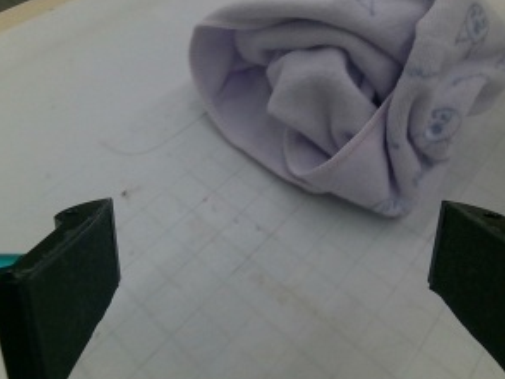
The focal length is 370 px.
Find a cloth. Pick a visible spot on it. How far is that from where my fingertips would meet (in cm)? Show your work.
Where the fingertips would meet: pixel (269, 223), depth ≈ 11.4 cm
Cloth: pixel (344, 78), depth ≈ 20.1 cm
Forward = object depth − fingertip depth = 20.1 − 11.4 = 8.7 cm
Right of the fingertips ≈ 4.8 cm
Down from the fingertips ≈ -7.3 cm
Distance = √(forward² + right² + down²) = √(8.7² + 4.8² + (-7.3)²) = 12.3 cm
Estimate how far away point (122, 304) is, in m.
0.20
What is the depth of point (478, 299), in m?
0.08
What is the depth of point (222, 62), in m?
0.27
